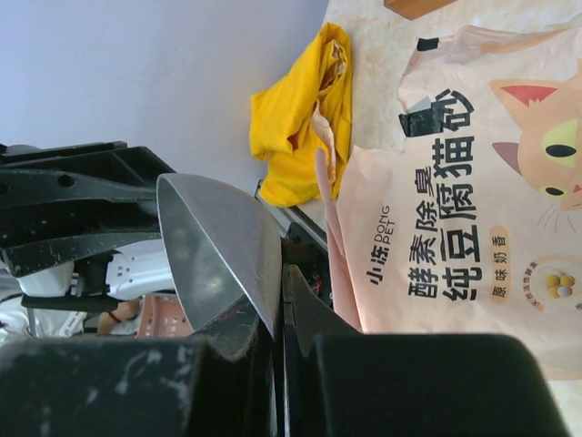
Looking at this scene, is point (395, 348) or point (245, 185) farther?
point (245, 185)

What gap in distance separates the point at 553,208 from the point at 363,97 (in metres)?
0.368

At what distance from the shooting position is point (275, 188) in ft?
2.207

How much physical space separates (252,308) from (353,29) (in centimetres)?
59.8

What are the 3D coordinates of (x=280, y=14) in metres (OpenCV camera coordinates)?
(-0.020, -0.409, 0.697)

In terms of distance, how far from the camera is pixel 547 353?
0.211 m

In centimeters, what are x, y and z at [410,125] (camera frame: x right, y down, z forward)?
(8.8, -7.1, 26.0)

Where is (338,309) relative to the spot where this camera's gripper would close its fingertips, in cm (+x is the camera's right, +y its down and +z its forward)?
(4.2, 5.1, 13.8)

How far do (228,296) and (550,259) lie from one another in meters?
0.196

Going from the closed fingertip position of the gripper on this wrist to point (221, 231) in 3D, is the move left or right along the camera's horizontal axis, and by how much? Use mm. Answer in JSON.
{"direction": "left", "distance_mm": 20}

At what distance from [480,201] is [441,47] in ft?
0.408

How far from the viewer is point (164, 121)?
0.694m

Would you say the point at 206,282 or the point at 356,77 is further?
the point at 356,77

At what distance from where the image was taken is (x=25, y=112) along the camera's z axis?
0.598 metres

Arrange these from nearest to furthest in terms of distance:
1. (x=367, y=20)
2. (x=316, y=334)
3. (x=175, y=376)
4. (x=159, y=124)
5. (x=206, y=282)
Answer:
(x=175, y=376), (x=316, y=334), (x=206, y=282), (x=367, y=20), (x=159, y=124)

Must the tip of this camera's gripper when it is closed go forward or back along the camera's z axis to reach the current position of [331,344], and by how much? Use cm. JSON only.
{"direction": "back", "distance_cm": 11.5}

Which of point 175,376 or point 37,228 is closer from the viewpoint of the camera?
point 175,376

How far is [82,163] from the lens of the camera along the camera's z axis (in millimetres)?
233

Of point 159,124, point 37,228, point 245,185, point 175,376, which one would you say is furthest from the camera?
point 245,185

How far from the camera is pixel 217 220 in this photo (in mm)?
126

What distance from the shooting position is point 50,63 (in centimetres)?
58.6

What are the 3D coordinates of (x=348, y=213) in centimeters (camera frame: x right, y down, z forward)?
(5.1, -0.7, 31.3)

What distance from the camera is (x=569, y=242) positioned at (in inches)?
8.30

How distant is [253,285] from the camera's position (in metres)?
0.103

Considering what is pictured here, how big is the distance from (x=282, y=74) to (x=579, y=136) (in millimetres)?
641

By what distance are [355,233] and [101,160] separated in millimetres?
201

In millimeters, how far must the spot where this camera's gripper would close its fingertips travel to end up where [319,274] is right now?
409
